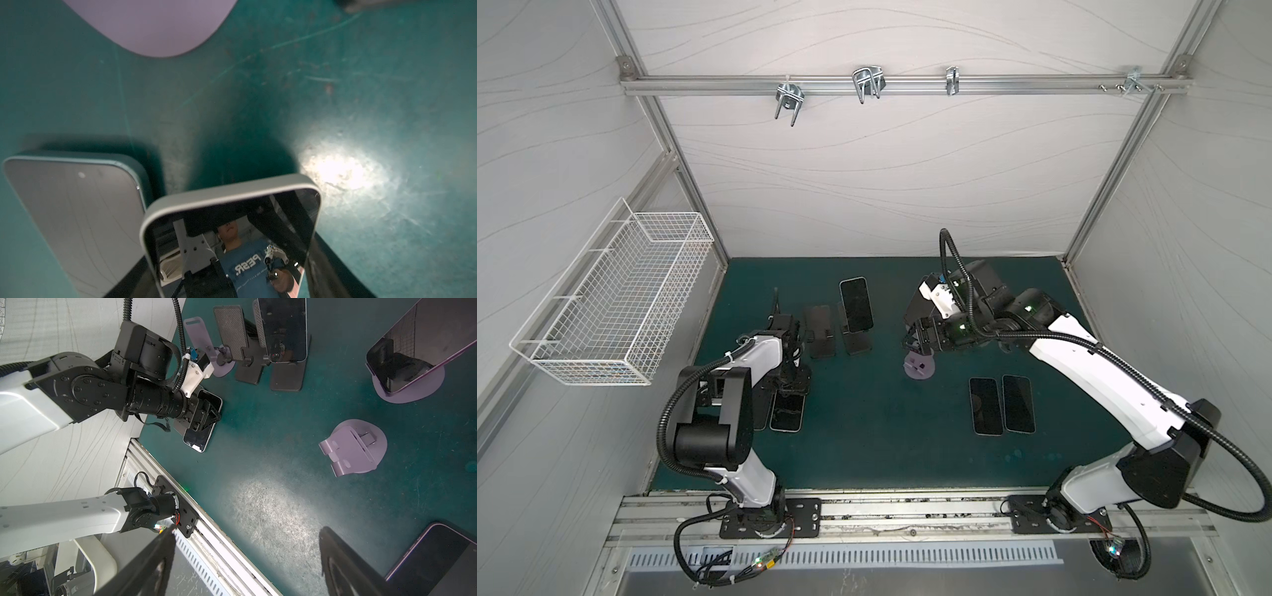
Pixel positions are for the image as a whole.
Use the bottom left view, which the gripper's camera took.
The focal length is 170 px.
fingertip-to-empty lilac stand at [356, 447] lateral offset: right 13.7 centimetres
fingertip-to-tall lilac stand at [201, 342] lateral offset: left 9.8 centimetres
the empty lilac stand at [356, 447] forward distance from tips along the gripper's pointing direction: 11.9 centimetres
